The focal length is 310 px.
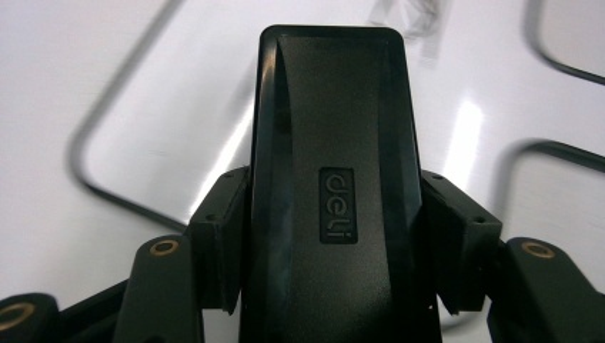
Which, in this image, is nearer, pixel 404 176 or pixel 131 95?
pixel 404 176

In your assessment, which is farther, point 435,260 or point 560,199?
point 560,199

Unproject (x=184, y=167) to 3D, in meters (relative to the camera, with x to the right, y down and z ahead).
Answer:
(-0.046, -0.002, 0.121)

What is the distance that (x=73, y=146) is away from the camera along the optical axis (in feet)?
0.411

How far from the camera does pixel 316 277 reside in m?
0.071

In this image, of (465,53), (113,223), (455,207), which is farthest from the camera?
(465,53)

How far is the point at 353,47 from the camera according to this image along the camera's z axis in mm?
94

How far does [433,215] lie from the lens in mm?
75

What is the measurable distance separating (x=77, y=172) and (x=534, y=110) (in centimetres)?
18.8

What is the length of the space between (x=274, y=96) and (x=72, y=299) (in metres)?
0.100

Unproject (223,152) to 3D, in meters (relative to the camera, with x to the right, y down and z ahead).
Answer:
(-0.032, -0.008, 0.123)

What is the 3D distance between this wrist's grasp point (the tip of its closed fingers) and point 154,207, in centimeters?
6.5

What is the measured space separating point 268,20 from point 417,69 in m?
0.072

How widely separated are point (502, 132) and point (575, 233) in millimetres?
46

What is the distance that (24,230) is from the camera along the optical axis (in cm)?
11.5

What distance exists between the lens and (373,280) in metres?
0.071

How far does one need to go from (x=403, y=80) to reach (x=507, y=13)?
10.1 cm

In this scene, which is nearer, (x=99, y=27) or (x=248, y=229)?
(x=248, y=229)

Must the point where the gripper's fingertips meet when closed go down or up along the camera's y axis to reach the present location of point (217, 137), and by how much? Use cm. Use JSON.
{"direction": "up", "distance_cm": 2.1}

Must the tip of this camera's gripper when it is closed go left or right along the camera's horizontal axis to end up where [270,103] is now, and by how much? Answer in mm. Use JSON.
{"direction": "left", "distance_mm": 19}

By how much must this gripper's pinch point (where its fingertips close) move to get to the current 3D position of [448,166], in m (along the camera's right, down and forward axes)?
(0.048, -0.010, 0.007)

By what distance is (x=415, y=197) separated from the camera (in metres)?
0.080

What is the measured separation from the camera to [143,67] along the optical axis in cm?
13.6

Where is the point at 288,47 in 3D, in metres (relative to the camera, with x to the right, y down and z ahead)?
(-0.004, -0.037, 0.093)

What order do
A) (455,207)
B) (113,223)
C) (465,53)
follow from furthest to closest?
(465,53), (113,223), (455,207)

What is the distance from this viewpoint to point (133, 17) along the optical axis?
149mm

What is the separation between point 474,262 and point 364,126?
0.043 m
